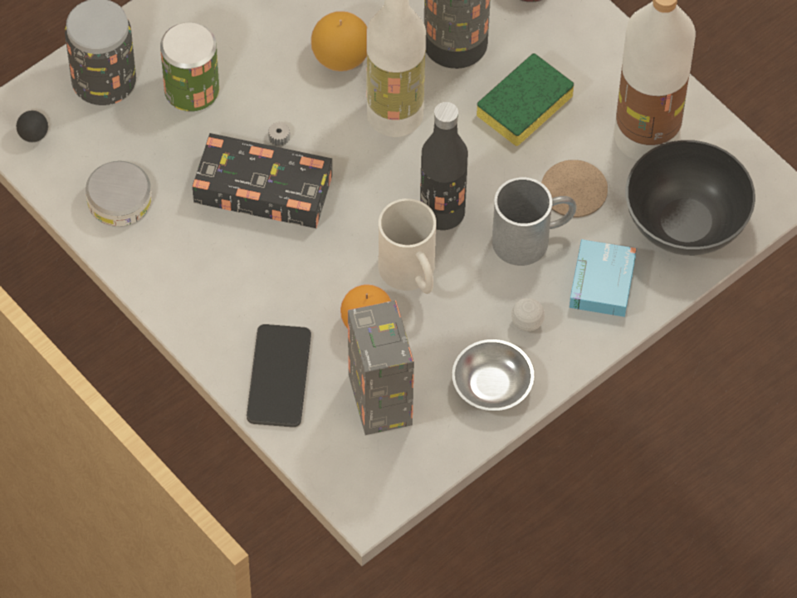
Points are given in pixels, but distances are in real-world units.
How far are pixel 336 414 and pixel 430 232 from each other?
0.885 ft

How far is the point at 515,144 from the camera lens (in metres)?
4.295

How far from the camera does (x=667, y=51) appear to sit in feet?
13.396

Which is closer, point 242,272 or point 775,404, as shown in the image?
point 242,272

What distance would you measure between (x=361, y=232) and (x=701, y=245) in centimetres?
44.3

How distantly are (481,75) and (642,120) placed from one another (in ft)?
0.867

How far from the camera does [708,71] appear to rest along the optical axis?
5349 mm

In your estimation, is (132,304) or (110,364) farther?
(110,364)

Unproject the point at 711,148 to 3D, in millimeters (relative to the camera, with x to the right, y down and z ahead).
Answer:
(408, -197, 4225)

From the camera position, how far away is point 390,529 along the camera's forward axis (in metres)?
4.006

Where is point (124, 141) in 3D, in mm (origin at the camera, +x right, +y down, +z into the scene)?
(-363, -209, 4298)

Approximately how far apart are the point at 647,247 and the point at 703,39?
123.1 cm

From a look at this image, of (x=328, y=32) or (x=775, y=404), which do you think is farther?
(x=775, y=404)

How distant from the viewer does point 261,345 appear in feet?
13.550

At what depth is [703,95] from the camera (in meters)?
4.344

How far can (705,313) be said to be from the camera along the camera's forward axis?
5.110 m

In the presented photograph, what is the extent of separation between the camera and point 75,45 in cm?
422.5

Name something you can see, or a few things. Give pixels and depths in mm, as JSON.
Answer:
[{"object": "bowl", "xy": [690, 197], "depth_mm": 4255}, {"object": "can", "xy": [119, 193], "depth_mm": 4214}]
